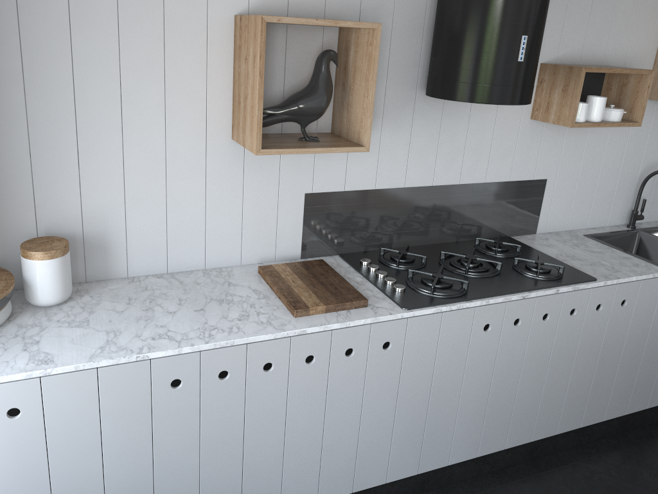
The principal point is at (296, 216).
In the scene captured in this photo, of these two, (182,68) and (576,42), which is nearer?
(182,68)

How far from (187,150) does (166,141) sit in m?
0.08

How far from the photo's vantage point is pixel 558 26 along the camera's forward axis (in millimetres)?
2627

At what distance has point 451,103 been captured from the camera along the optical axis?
2534 millimetres

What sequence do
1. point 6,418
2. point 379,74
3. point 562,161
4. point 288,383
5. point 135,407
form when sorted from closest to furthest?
point 6,418
point 135,407
point 288,383
point 379,74
point 562,161

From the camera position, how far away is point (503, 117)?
8.76ft

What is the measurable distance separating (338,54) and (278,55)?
0.25 metres

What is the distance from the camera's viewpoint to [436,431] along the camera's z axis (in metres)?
2.32

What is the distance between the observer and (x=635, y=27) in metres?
2.81

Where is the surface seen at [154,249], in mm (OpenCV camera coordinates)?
(-553, 130, 2215)

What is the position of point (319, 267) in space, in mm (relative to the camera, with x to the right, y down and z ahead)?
(94, 208, 2335)

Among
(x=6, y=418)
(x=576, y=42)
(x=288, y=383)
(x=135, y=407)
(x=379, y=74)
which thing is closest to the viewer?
(x=6, y=418)

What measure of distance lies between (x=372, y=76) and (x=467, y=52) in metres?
0.39

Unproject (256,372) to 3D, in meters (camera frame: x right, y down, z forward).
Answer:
(-0.13, 0.52, 1.88)

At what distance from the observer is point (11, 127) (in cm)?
189

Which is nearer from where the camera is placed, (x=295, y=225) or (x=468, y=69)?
(x=468, y=69)

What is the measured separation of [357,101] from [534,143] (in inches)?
45.7

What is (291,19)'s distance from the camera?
1840 millimetres

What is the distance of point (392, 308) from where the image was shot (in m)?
2.08

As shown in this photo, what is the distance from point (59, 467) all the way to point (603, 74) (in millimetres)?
2889

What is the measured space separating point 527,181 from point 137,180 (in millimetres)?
1905

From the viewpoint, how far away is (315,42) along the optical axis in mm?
2205

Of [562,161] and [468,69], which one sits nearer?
[468,69]
